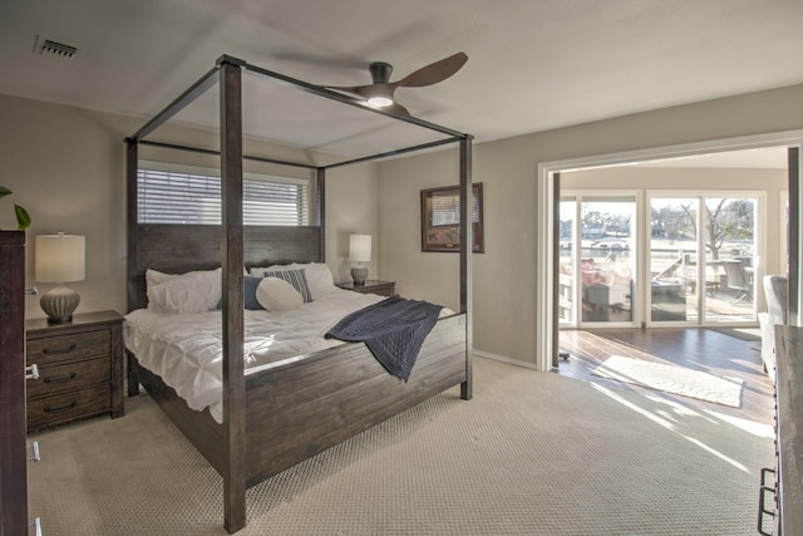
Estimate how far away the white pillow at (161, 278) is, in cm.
334.6
